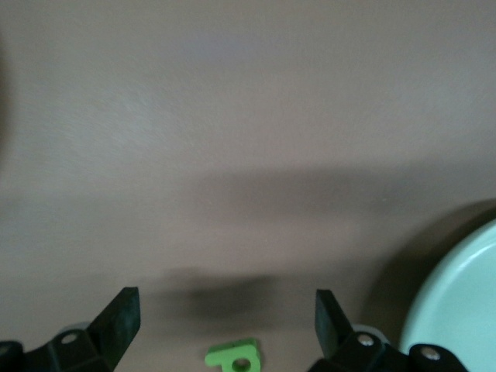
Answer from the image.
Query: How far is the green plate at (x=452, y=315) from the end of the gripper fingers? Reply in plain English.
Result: Around 5.3 in, I'd say.
